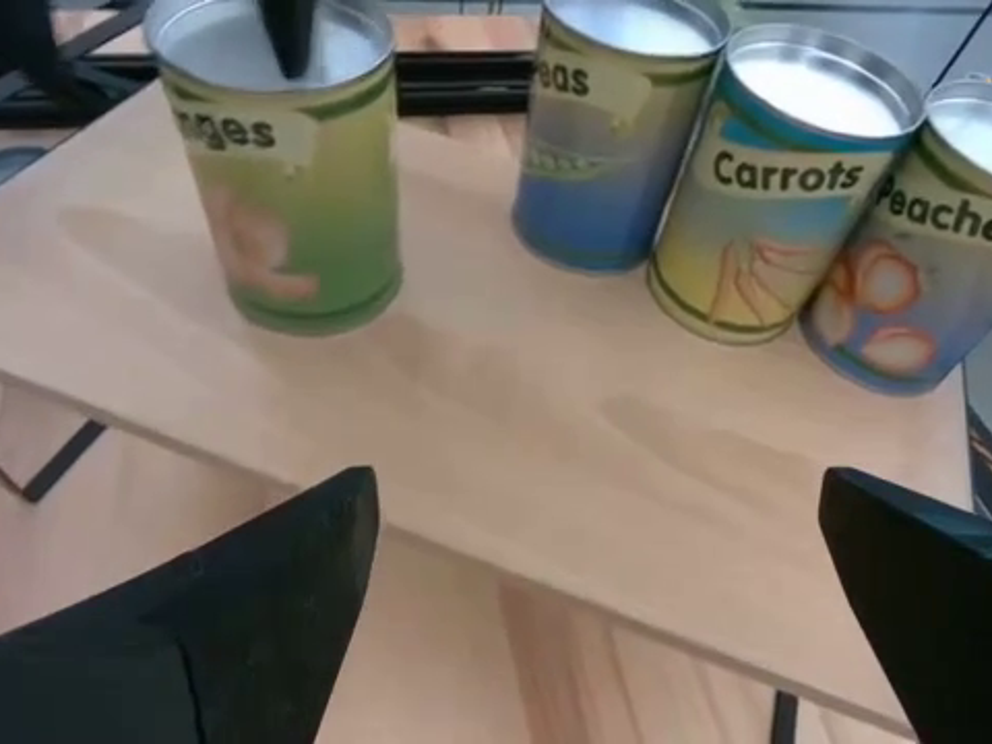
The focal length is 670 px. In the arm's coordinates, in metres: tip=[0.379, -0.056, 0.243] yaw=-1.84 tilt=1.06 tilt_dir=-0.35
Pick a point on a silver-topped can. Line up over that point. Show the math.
Silver-topped can: at (627, 50)
Where the gripper would land: (536, 675)
Error right in the image ≈ 0.015 m
Error up in the image ≈ 0.158 m
Image right, in the arm's axes = (cos(yaw), sin(yaw)) = (cos(-1.84), sin(-1.84)) = (-0.266, -0.964)
Image up, in the arm's axes = (-sin(yaw), cos(yaw)) = (0.964, -0.266)
Move = error right × image right + error up × image up = 0.015 × (-0.266, -0.964) + 0.158 × (0.964, -0.266) = (0.148, -0.056) m
New position = tip + move = (0.379, -0.056) + (0.148, -0.056) = (0.527, -0.112) m
Length of the move = √(0.148² + (-0.056)²) = 0.158 m
Lined up already (within 0.02 m)? 0.158 ≥ 0.02, so no
